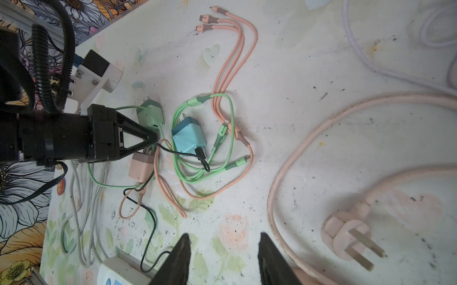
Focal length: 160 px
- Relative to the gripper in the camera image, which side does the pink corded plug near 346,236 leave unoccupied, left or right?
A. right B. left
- B. left
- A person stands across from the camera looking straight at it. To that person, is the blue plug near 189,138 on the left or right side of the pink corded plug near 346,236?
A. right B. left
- A. right
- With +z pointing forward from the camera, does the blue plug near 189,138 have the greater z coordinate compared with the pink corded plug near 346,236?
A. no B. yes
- B. yes
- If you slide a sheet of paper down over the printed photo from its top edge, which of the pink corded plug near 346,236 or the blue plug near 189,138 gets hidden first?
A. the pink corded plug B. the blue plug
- B. the blue plug
